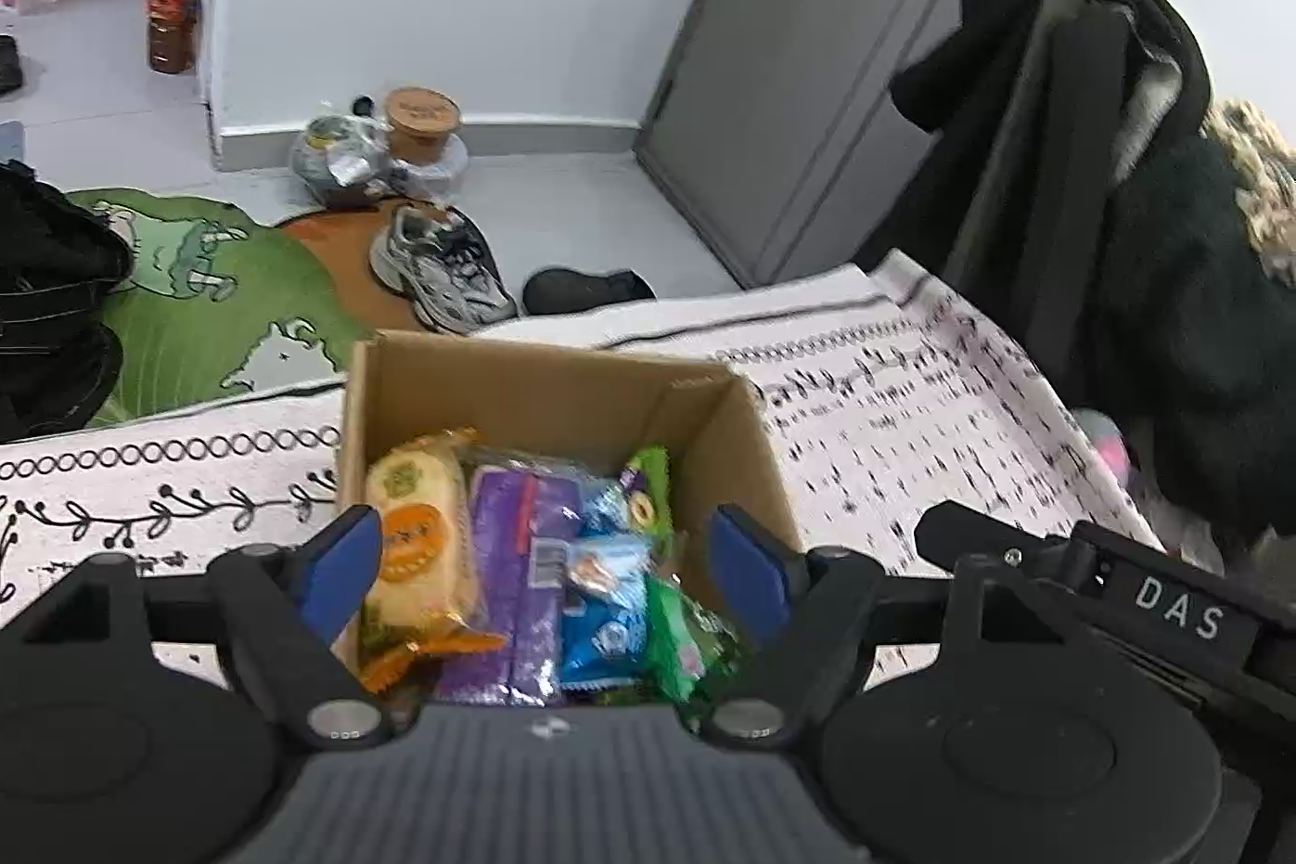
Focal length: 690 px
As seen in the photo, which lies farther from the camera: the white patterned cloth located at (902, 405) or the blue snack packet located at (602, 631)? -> the white patterned cloth
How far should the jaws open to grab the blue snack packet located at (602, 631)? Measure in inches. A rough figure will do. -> ~1 inch
